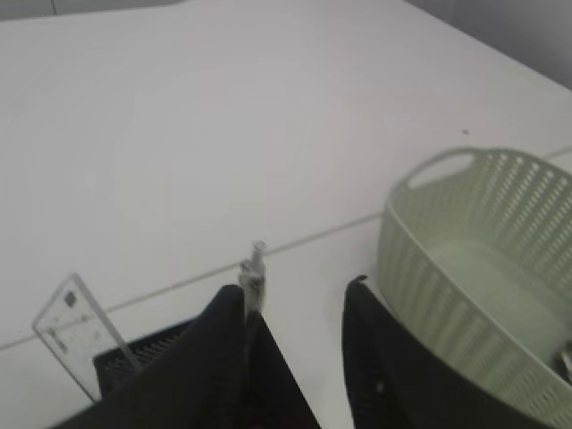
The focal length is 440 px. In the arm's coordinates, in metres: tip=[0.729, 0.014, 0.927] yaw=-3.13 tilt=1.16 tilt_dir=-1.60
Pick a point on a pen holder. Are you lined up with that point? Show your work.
Pen holder: at (151, 345)
Going straight down, the gripper lands at: (276, 415)
Error right in the picture: about -0.054 m
Error up in the picture: about 0.026 m
Picture right, in the arm's axes = (cos(yaw), sin(yaw)) = (cos(-3.13), sin(-3.13)) = (-1.000, -0.012)
Picture up, in the arm's axes = (-sin(yaw), cos(yaw)) = (0.012, -1.000)
Move = error right * picture right + error up * picture up = -0.054 * (-1.000, -0.012) + 0.026 * (0.012, -1.000) = (0.054, -0.025) m
Target = tip + move = (0.729, 0.014) + (0.054, -0.025) = (0.783, -0.011) m
Length of the move = sqrt(0.054^2 + (-0.025)^2) = 0.060 m
Lined up (within 0.02 m)? 0.060 >= 0.02, so no
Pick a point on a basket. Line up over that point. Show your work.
Basket: at (466, 258)
Going straight down, the gripper lands at: (276, 415)
Error right in the picture: about 0.166 m
Error up in the picture: about 0.170 m
Picture right, in the arm's axes = (cos(yaw), sin(yaw)) = (cos(-3.13), sin(-3.13)) = (-1.000, -0.012)
Picture up, in the arm's axes = (-sin(yaw), cos(yaw)) = (0.012, -1.000)
Move = error right * picture right + error up * picture up = 0.166 * (-1.000, -0.012) + 0.170 * (0.012, -1.000) = (-0.164, -0.172) m
Target = tip + move = (0.729, 0.014) + (-0.164, -0.172) = (0.565, -0.158) m
Length of the move = sqrt((-0.164)^2 + (-0.172)^2) = 0.238 m
Lined up already (within 0.02 m)? 0.238 >= 0.02, so no
